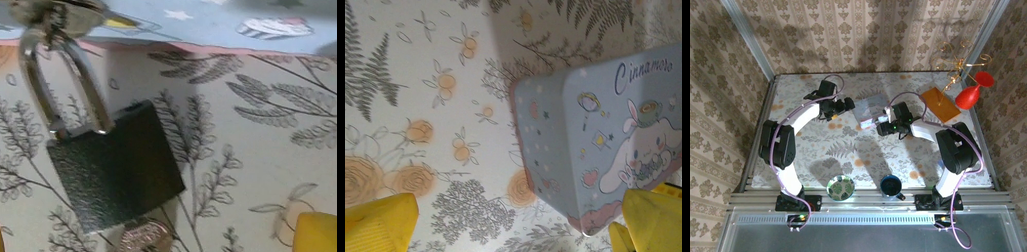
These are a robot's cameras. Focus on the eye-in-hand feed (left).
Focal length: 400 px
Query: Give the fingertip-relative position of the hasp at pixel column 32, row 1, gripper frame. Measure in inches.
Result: It's 0.9 inches left, 2.1 inches up and 0.5 inches forward.
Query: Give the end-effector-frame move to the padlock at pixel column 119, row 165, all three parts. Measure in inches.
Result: The fingertips need to go 0.3 inches left, 0.3 inches up and 0.7 inches forward.
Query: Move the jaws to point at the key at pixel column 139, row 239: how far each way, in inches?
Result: Just 0.1 inches left and 0.9 inches down.
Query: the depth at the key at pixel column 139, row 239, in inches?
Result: Roughly 4.8 inches.
